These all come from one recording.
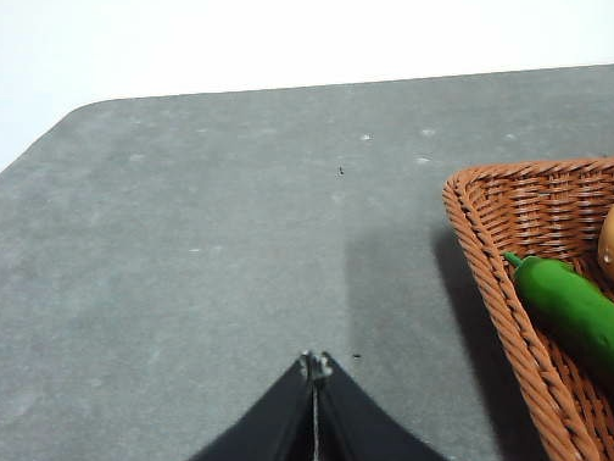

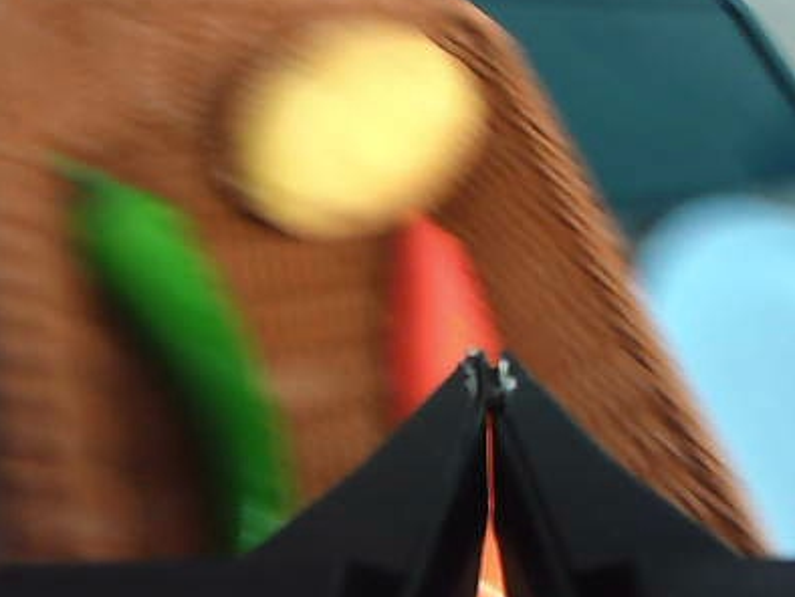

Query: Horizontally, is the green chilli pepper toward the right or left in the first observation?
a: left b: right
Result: b: right
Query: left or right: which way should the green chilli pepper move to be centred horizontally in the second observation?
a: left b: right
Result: b: right
